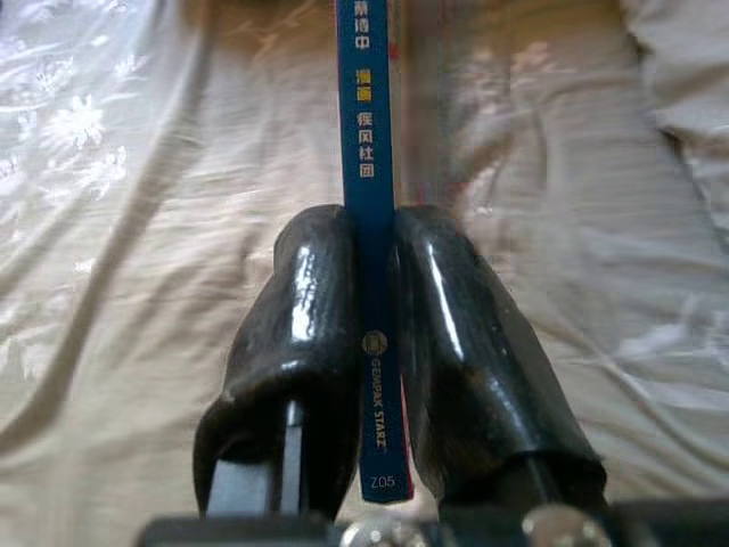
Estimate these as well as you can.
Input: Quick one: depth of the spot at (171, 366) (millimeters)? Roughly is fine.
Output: 367
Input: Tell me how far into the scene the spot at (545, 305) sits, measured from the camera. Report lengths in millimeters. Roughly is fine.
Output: 345
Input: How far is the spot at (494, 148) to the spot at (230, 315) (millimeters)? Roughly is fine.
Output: 289
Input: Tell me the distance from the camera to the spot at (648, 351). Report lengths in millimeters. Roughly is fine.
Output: 315
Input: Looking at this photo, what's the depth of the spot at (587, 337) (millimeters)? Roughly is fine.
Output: 328
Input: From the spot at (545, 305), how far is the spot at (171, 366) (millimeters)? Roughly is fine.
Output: 299
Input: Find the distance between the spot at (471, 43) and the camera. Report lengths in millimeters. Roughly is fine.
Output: 514
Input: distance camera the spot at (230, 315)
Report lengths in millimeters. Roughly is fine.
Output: 382
